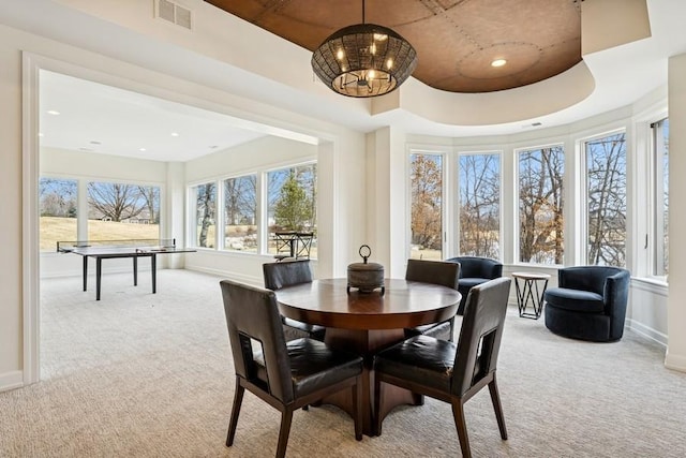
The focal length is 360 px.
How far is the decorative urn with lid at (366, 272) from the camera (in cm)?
240.6
